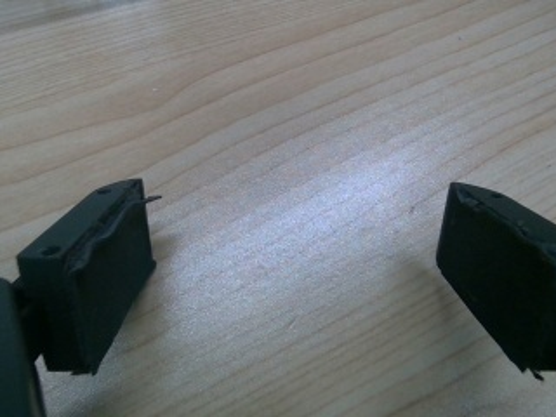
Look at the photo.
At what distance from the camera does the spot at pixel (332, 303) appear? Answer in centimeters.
10.3 cm

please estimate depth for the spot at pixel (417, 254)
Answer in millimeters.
111 mm

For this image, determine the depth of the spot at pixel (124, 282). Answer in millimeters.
79 mm

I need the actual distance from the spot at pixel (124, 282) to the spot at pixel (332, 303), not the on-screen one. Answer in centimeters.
5.4 cm

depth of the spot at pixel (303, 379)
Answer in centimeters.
9.4 cm

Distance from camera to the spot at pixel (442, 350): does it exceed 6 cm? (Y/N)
Y

